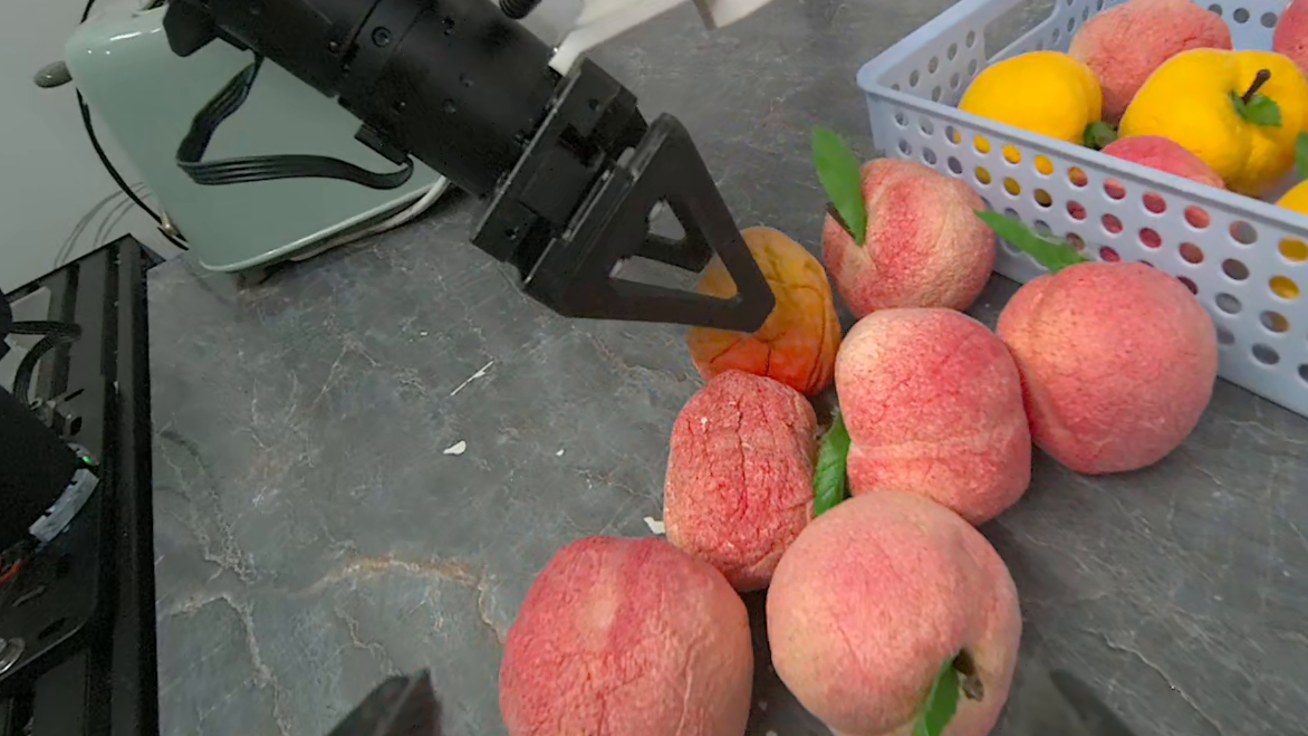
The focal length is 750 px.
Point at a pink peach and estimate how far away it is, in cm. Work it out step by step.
Position in the image: (925, 374)
Edge pixels: (848, 429), (1023, 403)
Apparent size = √((1023 - 848)² + (429 - 403)²) = 177 px
Actual size ≈ 5.6 cm
Depth = focal length · actual size / apparent size = 750 · 5.6 / 177 = 23.7 cm
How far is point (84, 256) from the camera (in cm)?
61.0
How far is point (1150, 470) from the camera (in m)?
0.270
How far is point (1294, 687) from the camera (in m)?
0.212
